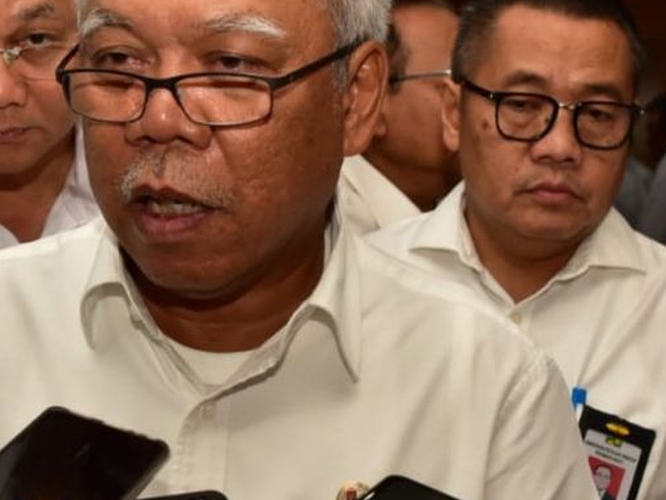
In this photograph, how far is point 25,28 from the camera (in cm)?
293

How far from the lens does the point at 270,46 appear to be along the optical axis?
188 centimetres

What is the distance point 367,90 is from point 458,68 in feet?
4.23

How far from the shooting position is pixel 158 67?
6.10ft

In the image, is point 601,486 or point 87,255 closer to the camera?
point 87,255

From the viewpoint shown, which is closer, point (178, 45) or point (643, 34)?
point (178, 45)

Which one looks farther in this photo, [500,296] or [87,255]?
[500,296]

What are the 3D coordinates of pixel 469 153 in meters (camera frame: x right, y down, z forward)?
(0.31, -0.22, 3.24)

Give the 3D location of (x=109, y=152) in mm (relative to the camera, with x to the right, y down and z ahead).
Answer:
(-300, -130, 1889)

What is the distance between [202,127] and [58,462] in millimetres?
500

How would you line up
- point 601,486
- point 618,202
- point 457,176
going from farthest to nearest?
point 618,202, point 457,176, point 601,486

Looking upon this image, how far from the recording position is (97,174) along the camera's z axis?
192 centimetres

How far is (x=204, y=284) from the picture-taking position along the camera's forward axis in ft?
6.27

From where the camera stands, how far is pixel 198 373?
1.96 metres

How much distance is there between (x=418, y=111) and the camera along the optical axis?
15.3 feet

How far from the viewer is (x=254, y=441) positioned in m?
1.91

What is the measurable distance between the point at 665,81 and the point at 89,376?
26.6 feet

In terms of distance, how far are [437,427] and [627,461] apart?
2.97 feet

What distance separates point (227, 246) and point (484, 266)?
144 cm

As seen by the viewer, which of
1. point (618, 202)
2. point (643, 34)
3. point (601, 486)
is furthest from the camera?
point (643, 34)

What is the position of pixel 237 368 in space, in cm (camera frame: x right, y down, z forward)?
(-13, 16, 196)

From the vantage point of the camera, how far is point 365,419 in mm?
1951

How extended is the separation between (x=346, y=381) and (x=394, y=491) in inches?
14.5
